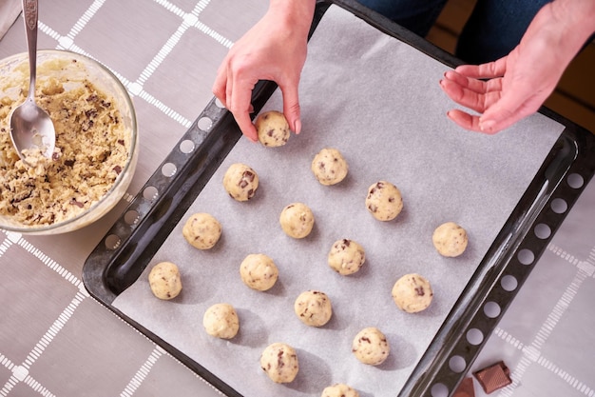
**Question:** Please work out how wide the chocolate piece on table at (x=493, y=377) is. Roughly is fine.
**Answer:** 2 cm.

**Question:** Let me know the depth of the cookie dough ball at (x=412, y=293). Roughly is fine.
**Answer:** 83 cm.

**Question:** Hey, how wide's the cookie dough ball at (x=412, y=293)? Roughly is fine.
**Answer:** 4 cm.

